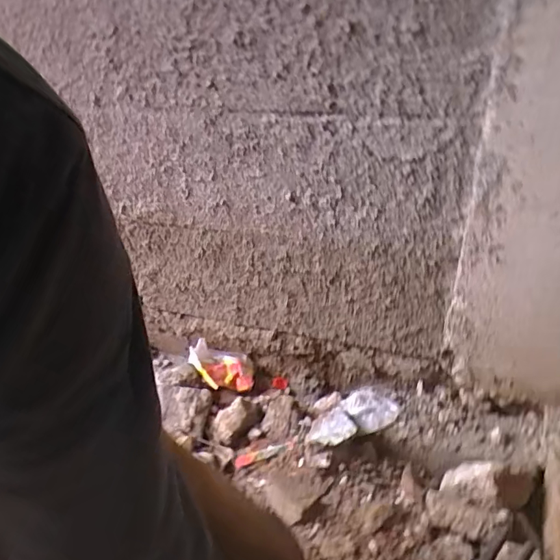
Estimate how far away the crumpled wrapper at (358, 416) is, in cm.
85.8
